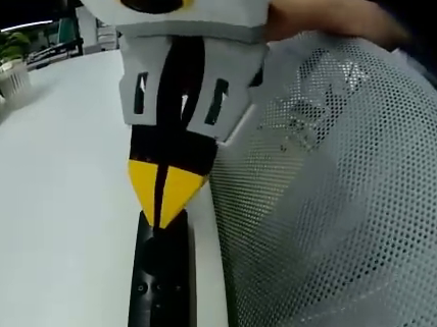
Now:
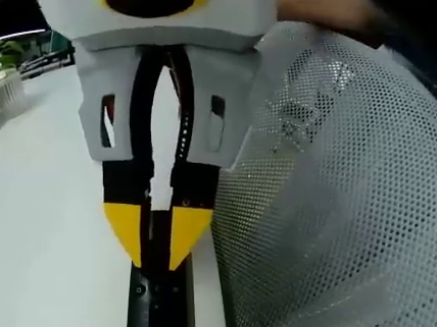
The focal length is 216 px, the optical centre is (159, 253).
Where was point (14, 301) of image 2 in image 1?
[16, 294]
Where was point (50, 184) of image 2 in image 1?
[55, 176]
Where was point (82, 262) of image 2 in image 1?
[84, 256]
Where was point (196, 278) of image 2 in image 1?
[199, 277]
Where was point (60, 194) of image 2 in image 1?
[65, 186]
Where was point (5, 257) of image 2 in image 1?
[8, 249]
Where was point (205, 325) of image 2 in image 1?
[207, 325]
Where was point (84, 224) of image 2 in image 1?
[87, 218]
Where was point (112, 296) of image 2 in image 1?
[114, 293]
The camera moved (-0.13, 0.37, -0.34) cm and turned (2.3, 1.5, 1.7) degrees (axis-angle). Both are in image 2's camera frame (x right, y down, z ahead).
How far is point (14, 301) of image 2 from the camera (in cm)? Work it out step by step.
In image 1: (16, 294)
Lens distortion: too large to triangulate
Depth ≈ 14.6 cm
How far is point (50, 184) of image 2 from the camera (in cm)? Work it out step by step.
In image 1: (55, 176)
Lens distortion: too large to triangulate
Depth ≈ 21.5 cm
